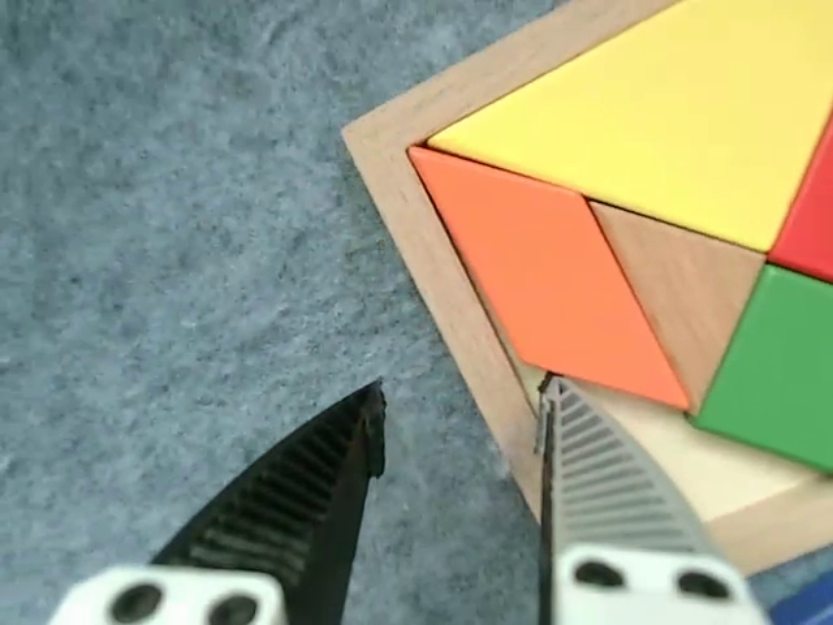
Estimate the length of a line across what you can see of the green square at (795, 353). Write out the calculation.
Physical span ≈ 3.5 cm
Opposite edges: (762, 448), (820, 282)
Span in the image = √((820 - 762)² + (448 - 282)²) = 176 px
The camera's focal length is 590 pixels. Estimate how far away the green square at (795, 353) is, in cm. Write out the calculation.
Distance = focal length × physical span / span in the image = 590 × 3.5 / 176 = 11.7 cm
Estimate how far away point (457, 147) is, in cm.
11.4
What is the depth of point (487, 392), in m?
0.124
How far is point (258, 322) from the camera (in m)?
0.135
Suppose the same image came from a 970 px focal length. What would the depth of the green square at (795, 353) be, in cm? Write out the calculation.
Distance = focal length × physical span / span in the image = 970 × 3.5 / 176 = 19.3 cm
